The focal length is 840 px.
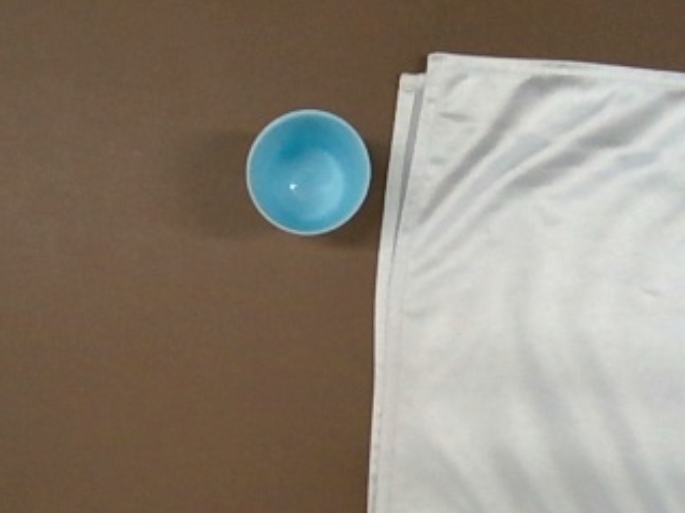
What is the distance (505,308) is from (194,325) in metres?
0.227

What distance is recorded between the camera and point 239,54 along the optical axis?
606 millimetres

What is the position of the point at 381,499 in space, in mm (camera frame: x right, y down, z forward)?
(29, 180, 605)

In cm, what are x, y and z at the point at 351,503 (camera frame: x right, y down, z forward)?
(0.6, 18.4, 60.4)

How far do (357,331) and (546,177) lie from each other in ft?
0.571

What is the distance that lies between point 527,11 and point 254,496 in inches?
15.76

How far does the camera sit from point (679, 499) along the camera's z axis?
0.613 m

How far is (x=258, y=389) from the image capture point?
60.3cm

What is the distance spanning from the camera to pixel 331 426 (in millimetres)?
605

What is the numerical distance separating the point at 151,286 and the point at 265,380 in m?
0.108

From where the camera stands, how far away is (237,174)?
0.605 m

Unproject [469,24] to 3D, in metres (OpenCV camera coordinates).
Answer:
(0.089, -0.162, 0.612)

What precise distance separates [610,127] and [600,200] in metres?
0.052

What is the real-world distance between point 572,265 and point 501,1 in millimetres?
194

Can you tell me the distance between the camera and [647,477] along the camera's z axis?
0.612 metres

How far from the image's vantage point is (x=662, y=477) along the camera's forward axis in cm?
61.2

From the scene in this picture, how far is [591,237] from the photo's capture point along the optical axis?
0.613m

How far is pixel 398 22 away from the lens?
2.003 feet
